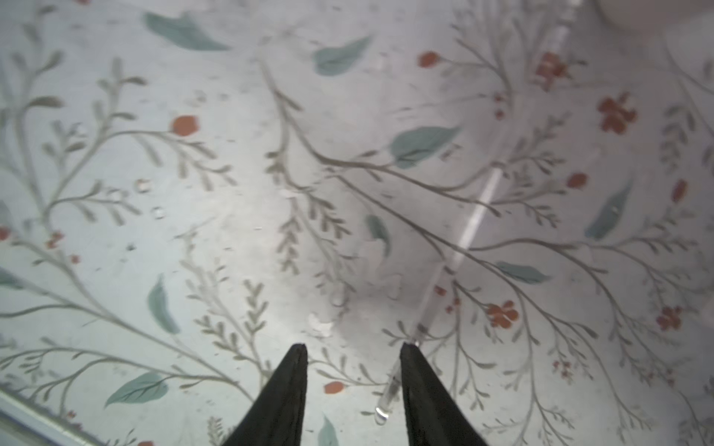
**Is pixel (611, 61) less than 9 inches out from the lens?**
Yep.

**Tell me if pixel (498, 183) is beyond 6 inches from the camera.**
Nope.

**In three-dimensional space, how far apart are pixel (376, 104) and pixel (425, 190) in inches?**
1.6 inches.

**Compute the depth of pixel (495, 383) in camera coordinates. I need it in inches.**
5.2 inches.

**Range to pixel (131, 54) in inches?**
3.7 inches.

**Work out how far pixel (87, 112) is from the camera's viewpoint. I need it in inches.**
3.9 inches.

